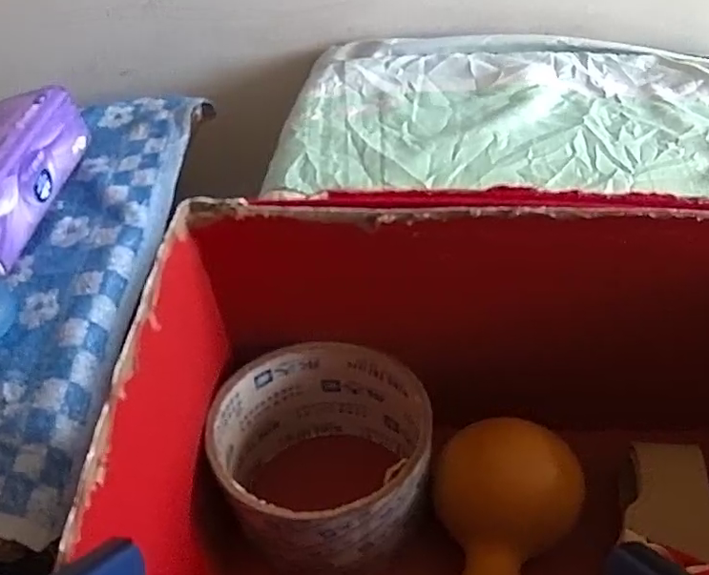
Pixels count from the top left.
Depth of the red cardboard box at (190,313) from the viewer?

23.7 cm.

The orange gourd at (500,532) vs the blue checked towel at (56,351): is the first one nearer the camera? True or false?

True.

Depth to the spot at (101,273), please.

43.3 cm.

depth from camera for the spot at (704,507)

23.4 cm.

